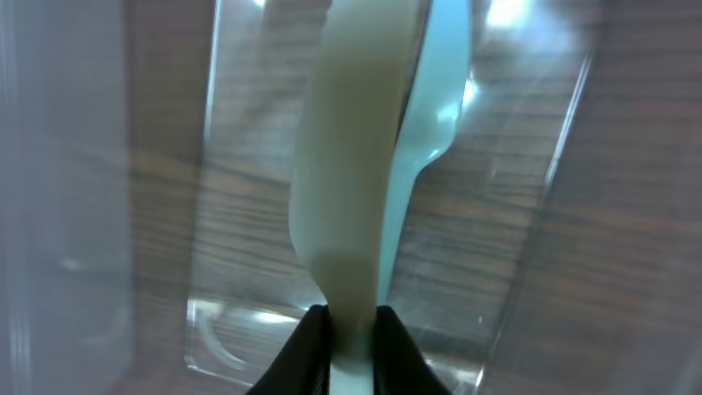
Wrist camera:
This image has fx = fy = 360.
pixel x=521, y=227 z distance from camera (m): 0.162
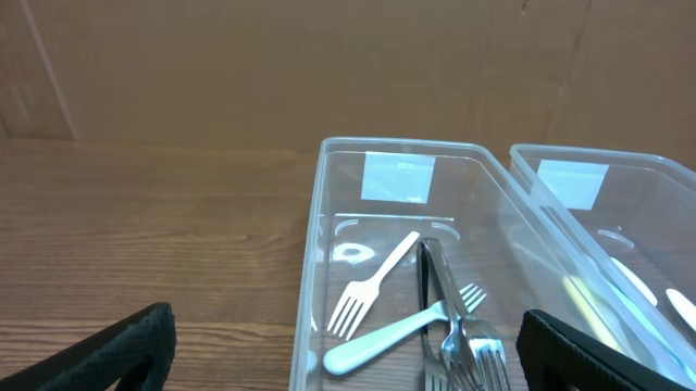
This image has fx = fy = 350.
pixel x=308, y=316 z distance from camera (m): 0.184
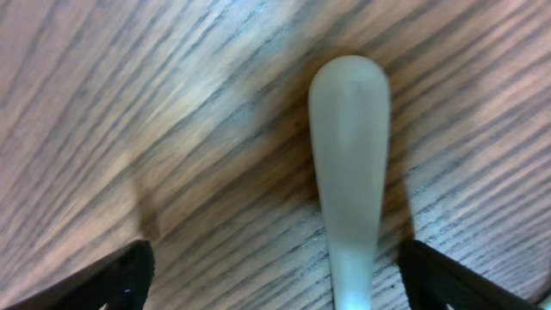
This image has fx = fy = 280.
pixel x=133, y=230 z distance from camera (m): 0.104
